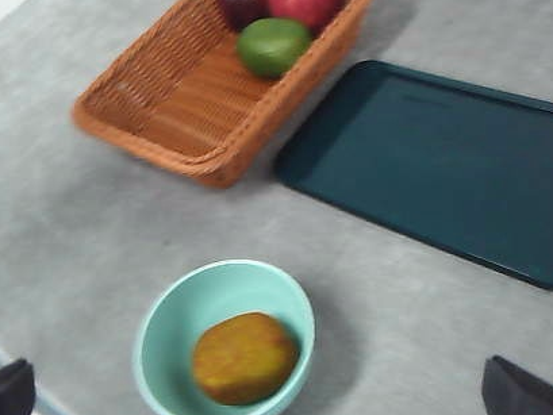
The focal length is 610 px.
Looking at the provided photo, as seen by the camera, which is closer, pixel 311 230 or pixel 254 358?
pixel 254 358

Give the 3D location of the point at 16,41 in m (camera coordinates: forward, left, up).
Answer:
(0.790, 0.335, 0.215)

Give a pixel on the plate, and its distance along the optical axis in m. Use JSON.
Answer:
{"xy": [465, 166], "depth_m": 0.493}

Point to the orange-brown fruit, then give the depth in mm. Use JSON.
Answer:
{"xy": [245, 358], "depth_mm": 391}

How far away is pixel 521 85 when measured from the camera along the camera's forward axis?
53.6cm

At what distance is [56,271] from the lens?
0.53 metres

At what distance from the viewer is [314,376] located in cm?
42.0

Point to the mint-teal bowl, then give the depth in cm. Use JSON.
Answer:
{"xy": [161, 356], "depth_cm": 41.4}

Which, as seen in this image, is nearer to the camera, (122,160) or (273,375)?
(273,375)

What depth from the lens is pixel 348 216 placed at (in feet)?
1.62

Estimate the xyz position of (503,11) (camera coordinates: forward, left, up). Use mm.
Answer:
(600, -217, 187)

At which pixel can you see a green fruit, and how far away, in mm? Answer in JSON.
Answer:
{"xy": [276, 46], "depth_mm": 559}

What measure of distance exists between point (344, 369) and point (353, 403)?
0.081 ft

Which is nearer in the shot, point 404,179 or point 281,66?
point 404,179

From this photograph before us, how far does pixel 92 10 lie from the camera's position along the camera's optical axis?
0.79 m

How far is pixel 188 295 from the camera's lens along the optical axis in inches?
16.97

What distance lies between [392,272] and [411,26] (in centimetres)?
28.6

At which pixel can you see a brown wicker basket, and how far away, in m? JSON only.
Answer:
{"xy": [199, 84], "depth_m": 0.628}

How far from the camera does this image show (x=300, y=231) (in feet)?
1.63

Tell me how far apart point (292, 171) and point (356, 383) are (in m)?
0.20

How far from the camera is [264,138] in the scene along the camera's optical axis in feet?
1.80

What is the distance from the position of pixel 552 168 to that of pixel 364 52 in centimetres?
22.4
